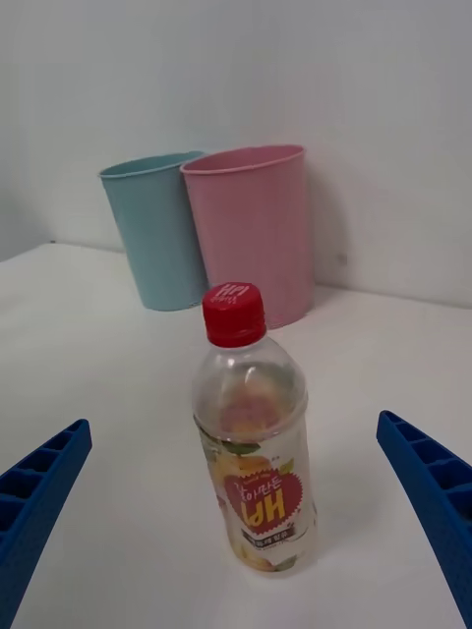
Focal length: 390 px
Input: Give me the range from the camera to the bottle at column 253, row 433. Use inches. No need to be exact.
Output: 8
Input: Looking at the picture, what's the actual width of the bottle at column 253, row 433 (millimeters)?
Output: 60
